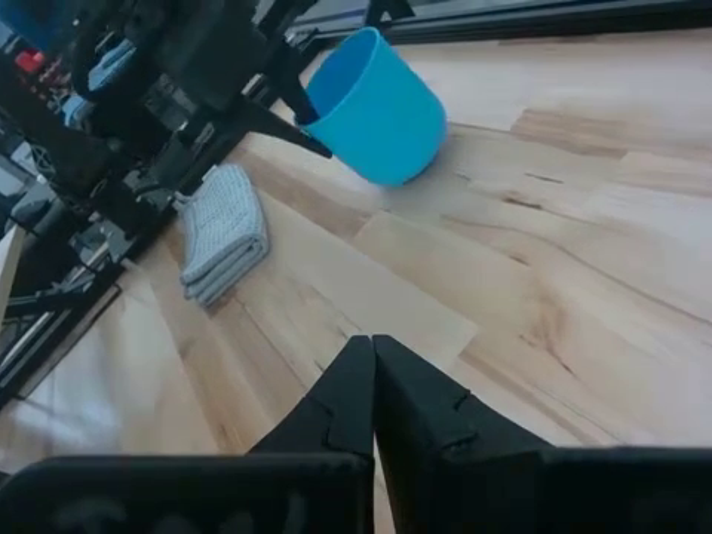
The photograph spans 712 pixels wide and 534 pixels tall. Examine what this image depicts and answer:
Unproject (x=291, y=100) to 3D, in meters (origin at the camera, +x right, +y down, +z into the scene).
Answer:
(-0.045, -0.116, 0.332)

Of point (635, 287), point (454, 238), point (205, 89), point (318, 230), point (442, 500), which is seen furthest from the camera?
point (318, 230)

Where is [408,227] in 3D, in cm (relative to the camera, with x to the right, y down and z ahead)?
(3.8, -2.9, 35.8)

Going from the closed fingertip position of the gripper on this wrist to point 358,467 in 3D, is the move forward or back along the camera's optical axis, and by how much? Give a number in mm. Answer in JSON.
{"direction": "back", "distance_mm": 73}

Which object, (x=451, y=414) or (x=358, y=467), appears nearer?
(x=358, y=467)

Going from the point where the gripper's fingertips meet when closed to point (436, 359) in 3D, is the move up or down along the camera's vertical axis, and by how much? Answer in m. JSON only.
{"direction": "down", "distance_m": 0.033}

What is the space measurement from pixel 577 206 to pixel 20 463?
0.608 m

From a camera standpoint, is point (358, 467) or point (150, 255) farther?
point (150, 255)

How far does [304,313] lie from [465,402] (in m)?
0.302

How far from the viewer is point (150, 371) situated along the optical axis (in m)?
0.459

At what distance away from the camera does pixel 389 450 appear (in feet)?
0.283

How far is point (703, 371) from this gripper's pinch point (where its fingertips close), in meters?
0.165

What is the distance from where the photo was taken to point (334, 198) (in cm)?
44.3

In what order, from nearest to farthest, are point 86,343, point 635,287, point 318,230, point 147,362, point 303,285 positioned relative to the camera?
point 635,287 → point 303,285 → point 318,230 → point 147,362 → point 86,343

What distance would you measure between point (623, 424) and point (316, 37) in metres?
0.658

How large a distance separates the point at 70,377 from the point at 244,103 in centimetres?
44.7

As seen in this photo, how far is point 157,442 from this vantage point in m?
0.382

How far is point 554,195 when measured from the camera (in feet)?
0.976

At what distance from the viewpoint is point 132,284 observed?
61.9cm

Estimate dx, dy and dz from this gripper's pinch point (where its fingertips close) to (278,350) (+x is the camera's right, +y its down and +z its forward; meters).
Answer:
(-0.062, 0.044, 0.254)

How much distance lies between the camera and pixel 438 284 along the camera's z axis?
30.9 cm

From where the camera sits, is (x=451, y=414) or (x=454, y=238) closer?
(x=451, y=414)

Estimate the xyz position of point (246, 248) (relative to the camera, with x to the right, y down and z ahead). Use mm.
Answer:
(-103, -18, 449)

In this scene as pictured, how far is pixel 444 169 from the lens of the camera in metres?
0.373

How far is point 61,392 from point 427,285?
1.603 ft

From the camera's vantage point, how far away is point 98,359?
1.789ft

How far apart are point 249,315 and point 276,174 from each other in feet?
0.662
